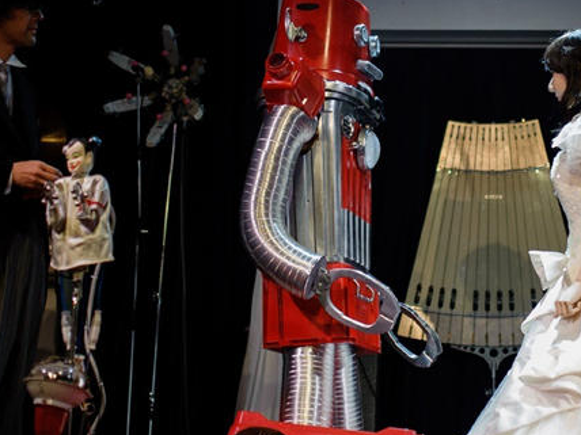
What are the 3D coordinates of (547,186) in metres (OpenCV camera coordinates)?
(1.21, -0.14, 5.38)

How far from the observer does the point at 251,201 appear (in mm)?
3464

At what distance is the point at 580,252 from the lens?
138 inches

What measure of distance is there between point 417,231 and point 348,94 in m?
2.33

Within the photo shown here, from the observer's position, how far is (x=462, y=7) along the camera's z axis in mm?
5414

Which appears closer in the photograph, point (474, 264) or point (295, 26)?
point (295, 26)

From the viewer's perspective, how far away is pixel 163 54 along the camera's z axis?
6.05 meters

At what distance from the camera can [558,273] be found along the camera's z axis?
368 cm

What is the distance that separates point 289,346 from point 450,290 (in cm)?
213

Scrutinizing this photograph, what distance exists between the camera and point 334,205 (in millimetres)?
3577

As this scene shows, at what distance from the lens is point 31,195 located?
10.6 feet

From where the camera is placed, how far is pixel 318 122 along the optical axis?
140 inches

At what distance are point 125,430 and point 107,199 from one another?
6.15 ft

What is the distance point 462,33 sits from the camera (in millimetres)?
5454

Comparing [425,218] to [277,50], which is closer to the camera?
[277,50]

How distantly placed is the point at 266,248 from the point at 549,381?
2.95ft

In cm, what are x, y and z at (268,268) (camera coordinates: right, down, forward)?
(-6, 15, 337)

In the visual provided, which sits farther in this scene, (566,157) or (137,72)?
(137,72)

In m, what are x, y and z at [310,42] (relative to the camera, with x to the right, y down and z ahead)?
(0.06, -0.55, 3.61)

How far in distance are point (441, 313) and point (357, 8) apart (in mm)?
2109

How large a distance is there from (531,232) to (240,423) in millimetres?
2362
